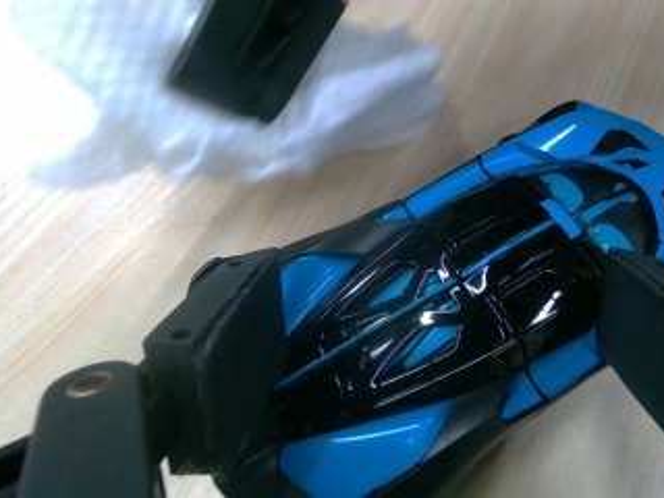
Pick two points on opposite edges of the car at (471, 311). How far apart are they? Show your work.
True span ≈ 5.9 cm
Opposite edges: (412, 195), (525, 417)
Span in pixels = √((525 - 412)² + (417 - 195)²) = 249 px
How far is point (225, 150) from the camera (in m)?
0.111
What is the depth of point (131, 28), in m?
0.094
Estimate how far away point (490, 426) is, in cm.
9.3
